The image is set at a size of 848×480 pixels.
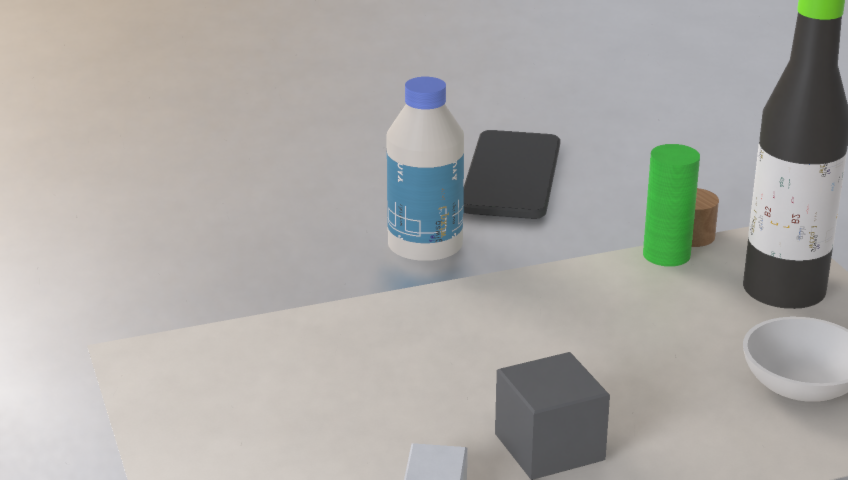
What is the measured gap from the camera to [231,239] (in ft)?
4.009

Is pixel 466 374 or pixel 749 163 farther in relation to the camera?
pixel 749 163

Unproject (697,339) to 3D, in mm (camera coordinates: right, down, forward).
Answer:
(190, 69, 1096)

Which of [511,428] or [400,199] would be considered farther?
[400,199]

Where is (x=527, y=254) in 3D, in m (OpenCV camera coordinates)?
(0.079, 0.011, 1.202)

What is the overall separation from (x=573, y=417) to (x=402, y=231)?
28.6 cm

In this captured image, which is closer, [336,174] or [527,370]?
[527,370]

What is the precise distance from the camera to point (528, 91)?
1.469 m

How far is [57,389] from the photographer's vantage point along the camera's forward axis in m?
1.044

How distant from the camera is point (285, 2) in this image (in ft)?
5.485

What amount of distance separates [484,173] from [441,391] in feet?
1.006

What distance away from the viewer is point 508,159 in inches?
52.19

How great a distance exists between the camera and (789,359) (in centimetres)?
106.5

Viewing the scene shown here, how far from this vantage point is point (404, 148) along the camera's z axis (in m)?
1.153

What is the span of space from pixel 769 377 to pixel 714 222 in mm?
221

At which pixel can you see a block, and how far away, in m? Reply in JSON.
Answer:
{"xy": [551, 415], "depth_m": 0.939}

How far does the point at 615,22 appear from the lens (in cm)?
162.2

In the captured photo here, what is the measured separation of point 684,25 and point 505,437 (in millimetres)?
751

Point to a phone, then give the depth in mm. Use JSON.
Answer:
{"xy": [511, 174], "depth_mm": 1301}
